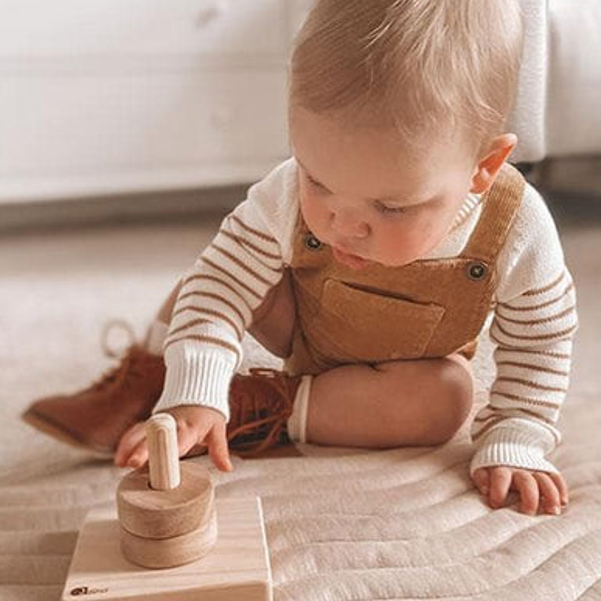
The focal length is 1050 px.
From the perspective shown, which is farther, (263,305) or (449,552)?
(263,305)

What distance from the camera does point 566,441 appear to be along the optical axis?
68 cm

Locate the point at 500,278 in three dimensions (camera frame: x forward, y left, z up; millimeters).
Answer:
(579, -110, 12)

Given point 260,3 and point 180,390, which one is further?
point 260,3

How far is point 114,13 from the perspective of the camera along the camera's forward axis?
143 cm

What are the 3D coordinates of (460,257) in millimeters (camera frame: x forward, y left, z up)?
(576, -87, 24)

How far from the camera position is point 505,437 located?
1.92 ft

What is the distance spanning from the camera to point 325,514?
543 millimetres

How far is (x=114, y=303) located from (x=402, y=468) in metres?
0.72

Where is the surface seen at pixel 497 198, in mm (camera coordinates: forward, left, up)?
(565, -105, 55)

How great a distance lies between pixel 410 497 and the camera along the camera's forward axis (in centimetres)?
56

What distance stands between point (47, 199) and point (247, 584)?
1085 millimetres

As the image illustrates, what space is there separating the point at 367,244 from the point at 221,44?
1075 mm

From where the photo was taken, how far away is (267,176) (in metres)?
0.57

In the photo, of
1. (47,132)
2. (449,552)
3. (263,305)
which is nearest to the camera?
(449,552)

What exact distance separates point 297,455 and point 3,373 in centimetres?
53

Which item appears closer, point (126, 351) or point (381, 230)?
point (381, 230)

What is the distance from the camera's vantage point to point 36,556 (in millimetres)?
533

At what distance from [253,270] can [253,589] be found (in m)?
0.18

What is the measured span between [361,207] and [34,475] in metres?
0.32

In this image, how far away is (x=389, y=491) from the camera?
568mm

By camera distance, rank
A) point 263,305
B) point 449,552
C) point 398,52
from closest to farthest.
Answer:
point 398,52
point 449,552
point 263,305

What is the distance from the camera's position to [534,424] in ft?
1.94
